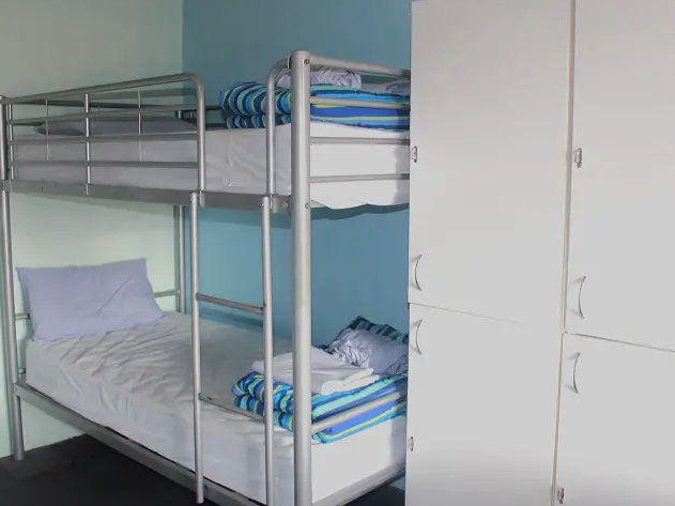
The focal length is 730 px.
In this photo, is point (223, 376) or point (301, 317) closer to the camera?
point (301, 317)

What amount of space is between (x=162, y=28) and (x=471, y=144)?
101 inches

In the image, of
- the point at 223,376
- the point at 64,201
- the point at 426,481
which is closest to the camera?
the point at 426,481

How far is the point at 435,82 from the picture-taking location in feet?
7.52

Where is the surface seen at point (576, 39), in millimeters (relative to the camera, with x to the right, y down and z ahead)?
(640, -574, 1974)

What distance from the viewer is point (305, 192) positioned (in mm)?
2100

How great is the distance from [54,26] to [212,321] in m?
1.75

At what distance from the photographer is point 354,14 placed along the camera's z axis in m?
3.26

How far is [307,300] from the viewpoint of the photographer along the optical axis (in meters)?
2.15

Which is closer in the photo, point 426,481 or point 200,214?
point 426,481

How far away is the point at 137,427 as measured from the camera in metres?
2.87

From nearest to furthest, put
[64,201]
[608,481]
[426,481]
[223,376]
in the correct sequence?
1. [608,481]
2. [426,481]
3. [223,376]
4. [64,201]

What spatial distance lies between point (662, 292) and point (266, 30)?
8.26ft

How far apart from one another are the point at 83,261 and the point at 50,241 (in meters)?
0.22

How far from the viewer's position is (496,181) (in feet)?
7.15

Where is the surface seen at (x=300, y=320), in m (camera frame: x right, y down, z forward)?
(-0.11, 0.20, 2.14)

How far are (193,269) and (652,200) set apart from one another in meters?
1.42

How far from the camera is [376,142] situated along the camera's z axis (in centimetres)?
240

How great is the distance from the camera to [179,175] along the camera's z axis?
260 centimetres

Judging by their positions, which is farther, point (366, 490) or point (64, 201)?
point (64, 201)

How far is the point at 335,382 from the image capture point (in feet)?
8.05

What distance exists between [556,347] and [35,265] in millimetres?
2799

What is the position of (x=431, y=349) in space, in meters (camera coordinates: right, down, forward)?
(0.31, 0.31, 2.40)
